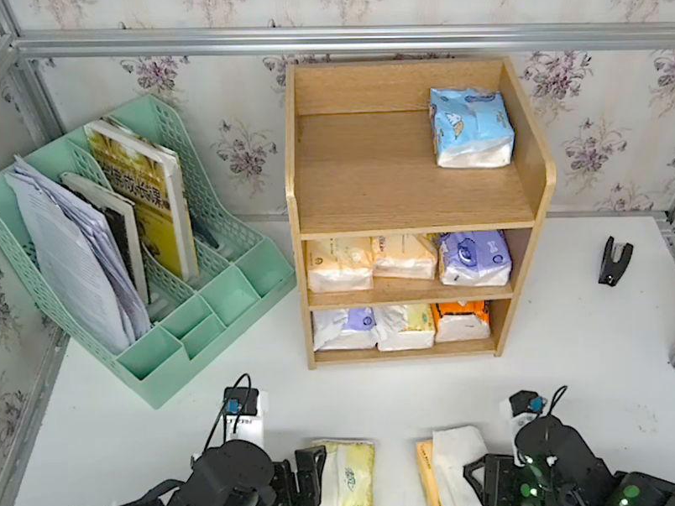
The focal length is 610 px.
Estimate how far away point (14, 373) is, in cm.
99.6
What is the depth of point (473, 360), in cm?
102.2
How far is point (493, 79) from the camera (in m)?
0.892
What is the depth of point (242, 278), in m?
1.049
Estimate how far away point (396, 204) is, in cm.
80.1
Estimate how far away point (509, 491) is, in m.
0.745
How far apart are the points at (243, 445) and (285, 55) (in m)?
0.680
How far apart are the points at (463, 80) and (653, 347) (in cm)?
55.0
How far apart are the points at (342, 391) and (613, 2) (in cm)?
74.2
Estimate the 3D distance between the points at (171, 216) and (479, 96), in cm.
51.9
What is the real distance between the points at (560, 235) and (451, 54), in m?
0.420
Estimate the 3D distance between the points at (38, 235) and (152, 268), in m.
0.186
